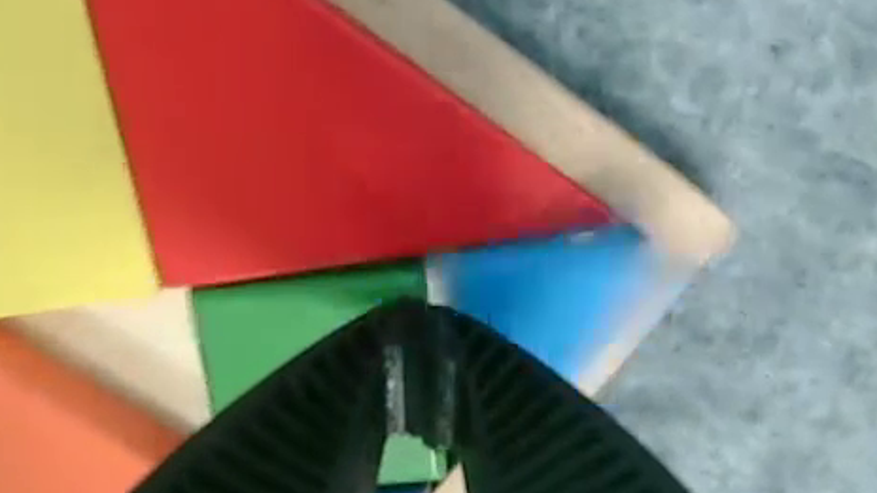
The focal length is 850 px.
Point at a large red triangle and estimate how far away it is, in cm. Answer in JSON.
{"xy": [292, 148], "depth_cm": 11.9}
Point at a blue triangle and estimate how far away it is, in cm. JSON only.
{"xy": [560, 295], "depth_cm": 12.7}
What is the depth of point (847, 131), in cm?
12.8
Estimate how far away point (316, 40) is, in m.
0.12
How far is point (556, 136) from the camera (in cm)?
12.0
